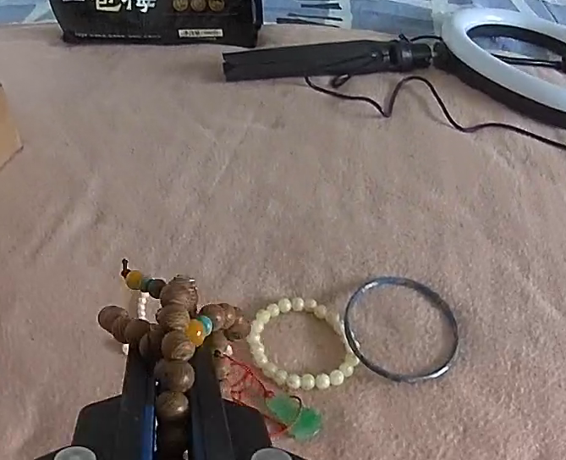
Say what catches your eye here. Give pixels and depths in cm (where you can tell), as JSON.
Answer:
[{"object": "brown wooden bead necklace", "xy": [178, 354]}, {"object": "green pendant", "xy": [296, 418], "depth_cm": 24.9}, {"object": "dark bangle", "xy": [402, 341]}, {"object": "cream bead bracelet", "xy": [296, 341]}, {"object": "ring light", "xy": [546, 70]}]

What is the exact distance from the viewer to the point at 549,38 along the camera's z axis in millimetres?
586

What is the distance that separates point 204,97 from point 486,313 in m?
0.309

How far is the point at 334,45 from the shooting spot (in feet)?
1.597

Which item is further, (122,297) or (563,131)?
(563,131)

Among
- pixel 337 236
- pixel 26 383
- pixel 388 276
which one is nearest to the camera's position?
pixel 26 383

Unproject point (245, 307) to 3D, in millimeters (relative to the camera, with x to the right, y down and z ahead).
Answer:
(-21, 45, 301)

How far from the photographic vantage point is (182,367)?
0.099 m

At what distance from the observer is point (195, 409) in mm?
90

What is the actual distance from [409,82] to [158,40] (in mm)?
273

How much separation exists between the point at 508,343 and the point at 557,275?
7.2 centimetres

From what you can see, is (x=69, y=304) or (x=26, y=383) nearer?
(x=26, y=383)

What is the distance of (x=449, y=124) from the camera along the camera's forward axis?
0.439 meters

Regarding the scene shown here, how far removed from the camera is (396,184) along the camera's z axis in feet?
1.258

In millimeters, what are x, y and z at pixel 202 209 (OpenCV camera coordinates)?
(-56, -14, 359)

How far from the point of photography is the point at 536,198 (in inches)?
14.79

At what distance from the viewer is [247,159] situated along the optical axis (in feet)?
1.311

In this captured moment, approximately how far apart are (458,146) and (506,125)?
0.064m
